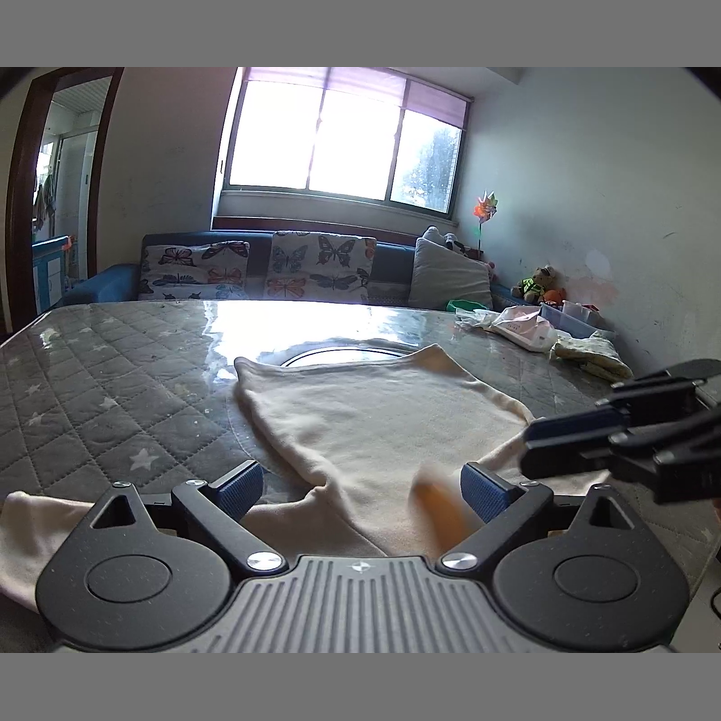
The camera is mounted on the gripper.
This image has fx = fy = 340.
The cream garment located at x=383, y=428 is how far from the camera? 300 mm
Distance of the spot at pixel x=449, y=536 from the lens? 183 mm
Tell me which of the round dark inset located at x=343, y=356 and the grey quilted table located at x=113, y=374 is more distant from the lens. the round dark inset
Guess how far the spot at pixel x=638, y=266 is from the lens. 1277 mm
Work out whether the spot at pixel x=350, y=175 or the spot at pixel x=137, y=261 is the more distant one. the spot at pixel x=350, y=175
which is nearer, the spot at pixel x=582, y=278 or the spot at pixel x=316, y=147 the spot at pixel x=582, y=278
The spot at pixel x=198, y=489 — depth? 92 mm
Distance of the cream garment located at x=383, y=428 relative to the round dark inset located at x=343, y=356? 162 mm
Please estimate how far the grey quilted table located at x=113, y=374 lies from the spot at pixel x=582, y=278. 2217 mm
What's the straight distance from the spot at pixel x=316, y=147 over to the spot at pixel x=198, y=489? 2948 mm
